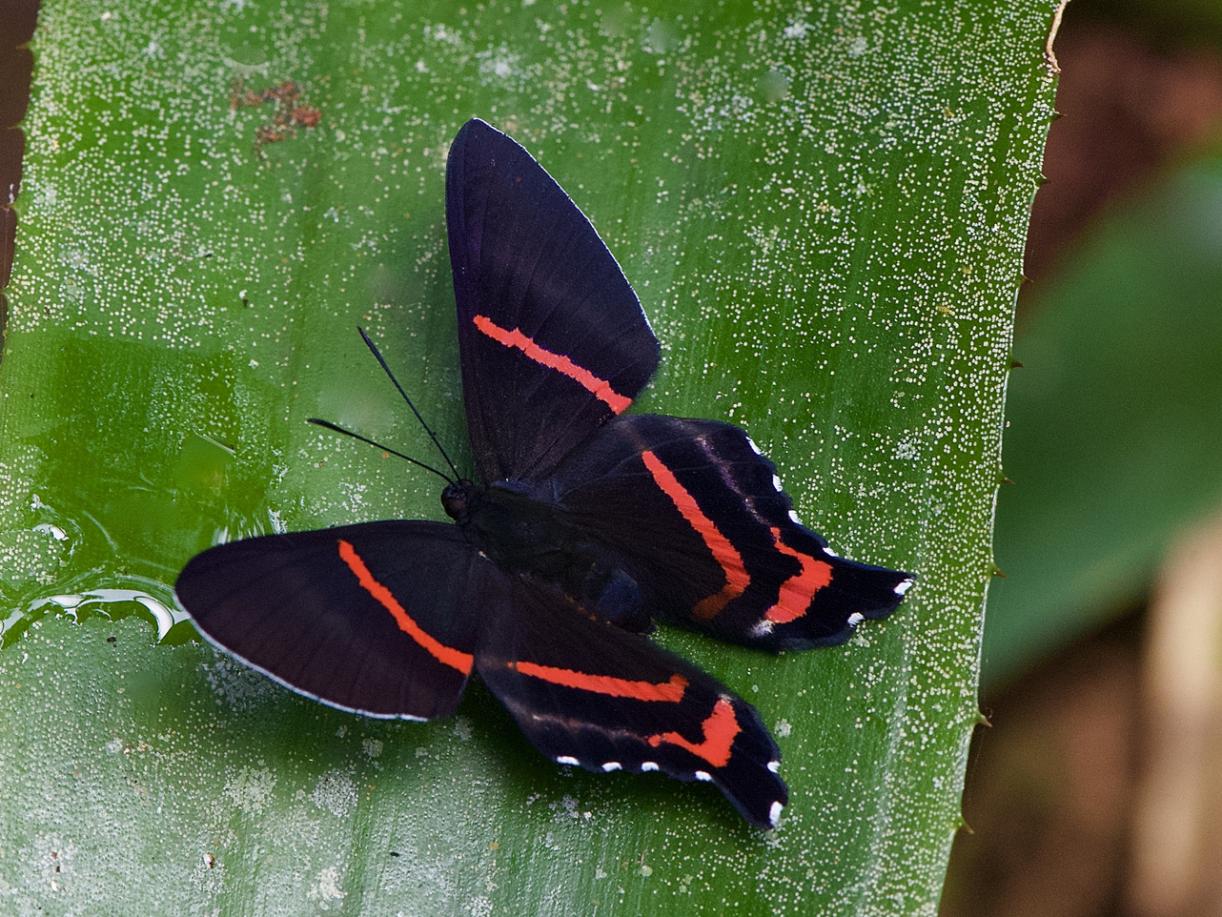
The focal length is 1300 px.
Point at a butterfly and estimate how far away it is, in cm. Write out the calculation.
Pixel: (555, 533)
Edge pixels: (447, 164), (764, 827)
Size in pixels = sqrt((764 - 447)**2 + (827 - 164)**2) = 735 px
Actual size ~ 4.0 cm
Distance from the camera = focal length * actual size / size in pixels = 1300 * 4.0 / 735 = 7.1 cm
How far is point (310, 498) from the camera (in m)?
0.07
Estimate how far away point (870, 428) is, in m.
0.07
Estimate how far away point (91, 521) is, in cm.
7.1
